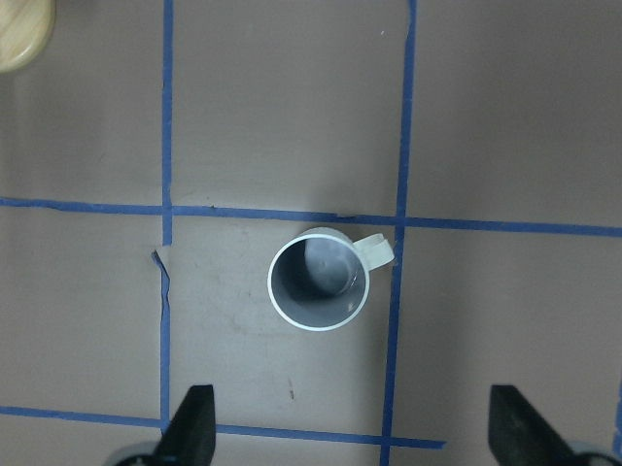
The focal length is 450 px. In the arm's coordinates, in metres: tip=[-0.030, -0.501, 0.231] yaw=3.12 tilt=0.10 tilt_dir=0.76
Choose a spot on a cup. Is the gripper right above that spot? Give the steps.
Cup: pixel (319, 280)
Spot straight below the gripper: (346, 251)
Error right in the image ≈ -0.024 m
Error up in the image ≈ -0.028 m
Image right, in the arm's axes = (cos(yaw), sin(yaw)) = (cos(3.12), sin(3.12)) = (-1.000, 0.022)
Image up, in the arm's axes = (-sin(yaw), cos(yaw)) = (-0.022, -1.000)
Move = error right · image right + error up · image up = -0.024 · (-1.000, 0.022) + (-0.028) · (-0.022, -1.000) = (0.025, 0.027) m
Target = tip + move = (-0.030, -0.501) + (0.025, 0.027) = (-0.005, -0.474) m
Distance to move = √(0.025² + 0.027²) = 0.037 m
Lined up (within 0.02 m)? 0.037 ≥ 0.02, so no
